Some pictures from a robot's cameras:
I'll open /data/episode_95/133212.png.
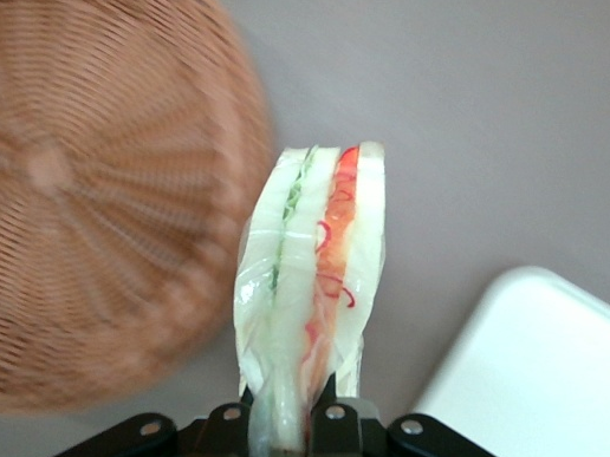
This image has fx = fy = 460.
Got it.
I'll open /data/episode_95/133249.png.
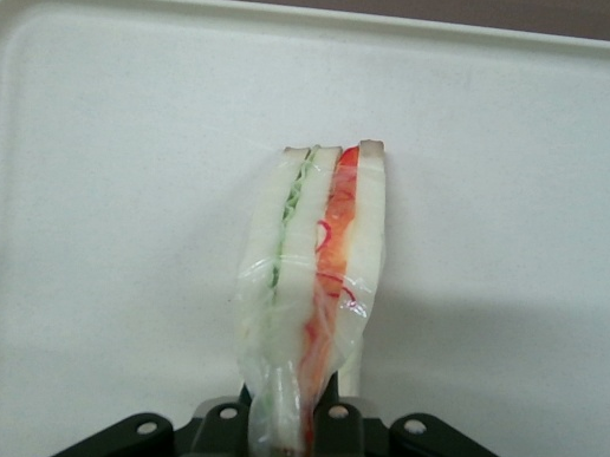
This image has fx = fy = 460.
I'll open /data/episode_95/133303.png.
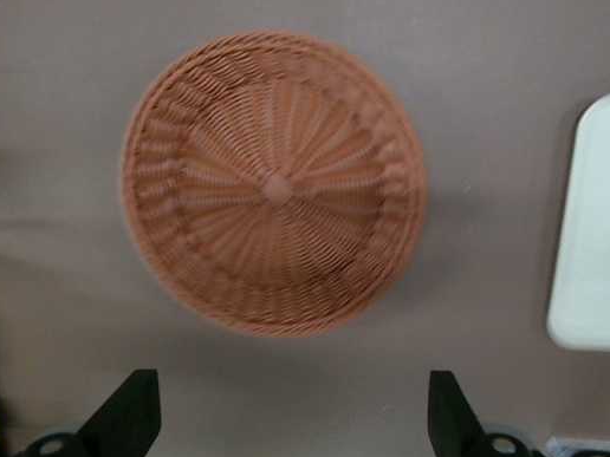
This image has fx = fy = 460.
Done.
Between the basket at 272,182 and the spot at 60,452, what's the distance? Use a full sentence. The distance separating the basket at 272,182 and the spot at 60,452 is roughly 15.2 inches.
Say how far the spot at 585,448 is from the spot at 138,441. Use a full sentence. Between the spot at 585,448 and the spot at 138,441, the distance is 22.7 inches.
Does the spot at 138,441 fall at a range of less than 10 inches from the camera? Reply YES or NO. YES
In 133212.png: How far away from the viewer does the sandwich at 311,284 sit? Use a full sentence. The sandwich at 311,284 sits 5.5 inches from the camera.
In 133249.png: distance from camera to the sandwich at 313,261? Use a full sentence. The photo places the sandwich at 313,261 at a depth of 5.7 inches.
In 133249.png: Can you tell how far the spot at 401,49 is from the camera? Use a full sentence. Along the camera's viewing axis, the spot at 401,49 is 8.5 inches out.
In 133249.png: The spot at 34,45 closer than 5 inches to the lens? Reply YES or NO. NO
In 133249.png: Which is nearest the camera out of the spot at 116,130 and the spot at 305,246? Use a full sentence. In the comparison between the spot at 116,130 and the spot at 305,246, the closer to the camera is the spot at 305,246.
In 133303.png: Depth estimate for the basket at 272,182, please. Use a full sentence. The scene depth at the basket at 272,182 is 18.9 inches.
